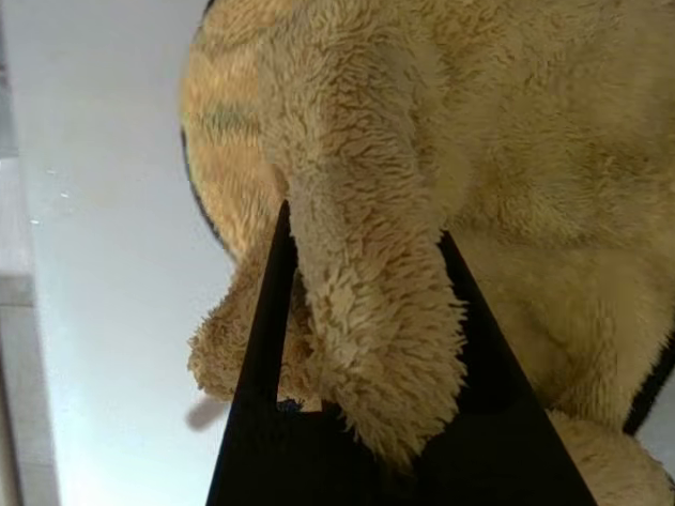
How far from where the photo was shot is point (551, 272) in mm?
153

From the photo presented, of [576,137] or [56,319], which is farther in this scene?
[56,319]

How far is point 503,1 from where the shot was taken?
131mm

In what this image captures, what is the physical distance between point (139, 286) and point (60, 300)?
0.097ft

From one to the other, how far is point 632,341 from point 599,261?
19 millimetres

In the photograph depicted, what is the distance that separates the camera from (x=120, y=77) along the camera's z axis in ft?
0.69

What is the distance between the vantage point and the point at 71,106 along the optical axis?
21.3 cm

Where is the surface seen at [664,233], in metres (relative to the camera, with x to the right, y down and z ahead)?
(0.069, -0.004, 0.153)

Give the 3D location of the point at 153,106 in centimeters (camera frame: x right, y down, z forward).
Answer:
(-5.6, -4.5, 20.9)

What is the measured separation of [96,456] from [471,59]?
183 millimetres

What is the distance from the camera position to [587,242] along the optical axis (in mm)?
153

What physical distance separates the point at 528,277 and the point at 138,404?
0.14m

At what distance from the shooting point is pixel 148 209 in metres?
0.21

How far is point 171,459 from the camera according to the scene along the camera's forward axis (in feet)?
0.76

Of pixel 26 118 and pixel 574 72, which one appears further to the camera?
pixel 26 118

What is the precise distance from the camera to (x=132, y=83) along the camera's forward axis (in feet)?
0.69
